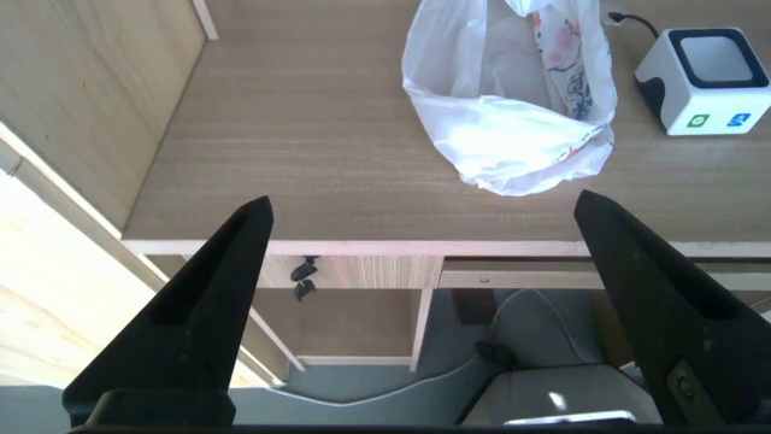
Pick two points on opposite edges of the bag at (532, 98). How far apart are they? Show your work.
Actual size ≈ 20.2 cm
Edges: (411, 98), (616, 98)
Size in pixels = 616 - 411 = 205 px
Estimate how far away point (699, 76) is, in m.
0.420
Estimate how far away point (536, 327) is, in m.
1.032
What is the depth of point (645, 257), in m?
0.093
